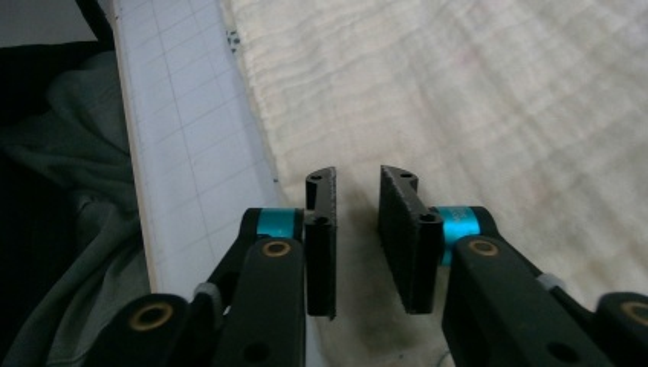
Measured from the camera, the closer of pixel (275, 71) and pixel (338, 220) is pixel (338, 220).
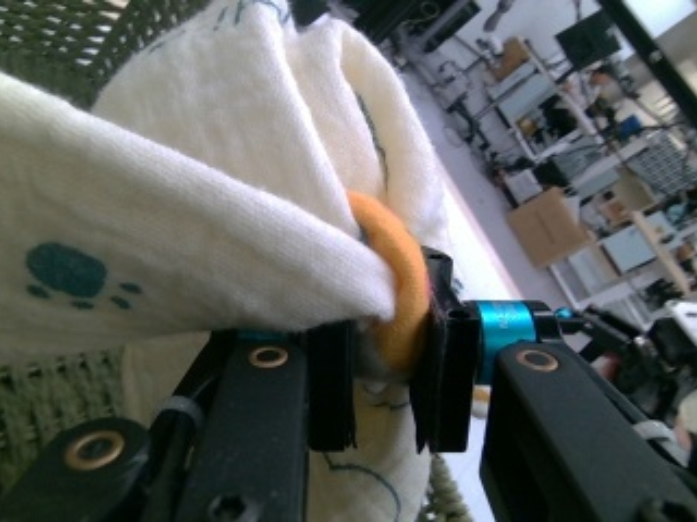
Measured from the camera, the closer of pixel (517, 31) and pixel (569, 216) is pixel (569, 216).
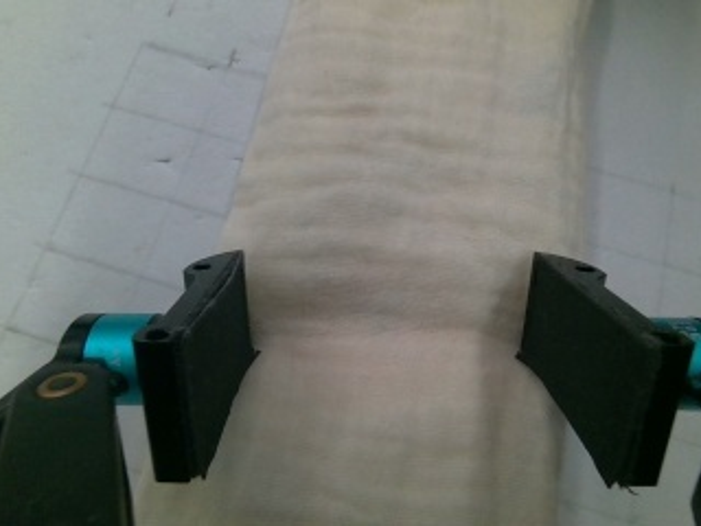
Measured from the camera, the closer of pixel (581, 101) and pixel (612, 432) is pixel (612, 432).
